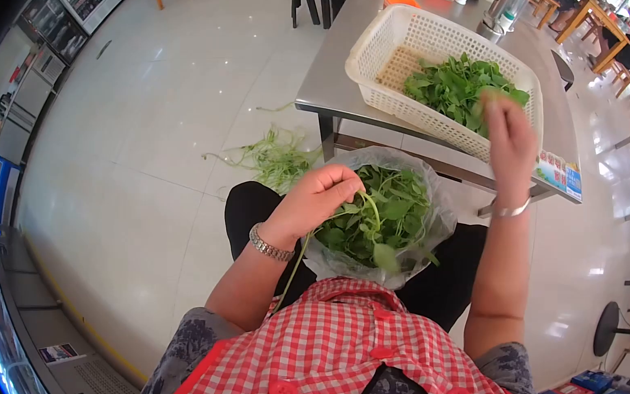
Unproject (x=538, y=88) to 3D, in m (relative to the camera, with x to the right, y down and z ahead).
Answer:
(0.473, -0.250, 0.340)

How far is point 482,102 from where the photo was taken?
21.8cm

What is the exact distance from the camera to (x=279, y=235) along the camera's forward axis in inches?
12.23

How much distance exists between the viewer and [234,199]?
20.84 inches

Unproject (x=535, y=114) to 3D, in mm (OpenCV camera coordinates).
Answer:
(436, -177, 337)

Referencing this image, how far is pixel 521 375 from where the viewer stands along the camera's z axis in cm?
14.5

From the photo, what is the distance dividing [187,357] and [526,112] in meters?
0.686

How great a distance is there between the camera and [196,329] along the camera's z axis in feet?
0.766

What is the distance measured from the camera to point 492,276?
257 millimetres

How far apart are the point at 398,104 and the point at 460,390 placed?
0.429 meters

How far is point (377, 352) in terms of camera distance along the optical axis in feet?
0.700

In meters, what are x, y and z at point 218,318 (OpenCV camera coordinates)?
(-0.127, 0.150, 0.274)

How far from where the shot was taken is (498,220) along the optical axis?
0.831ft

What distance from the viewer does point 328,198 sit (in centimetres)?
30.7

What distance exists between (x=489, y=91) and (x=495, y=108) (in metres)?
0.020

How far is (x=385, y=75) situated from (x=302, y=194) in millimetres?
365
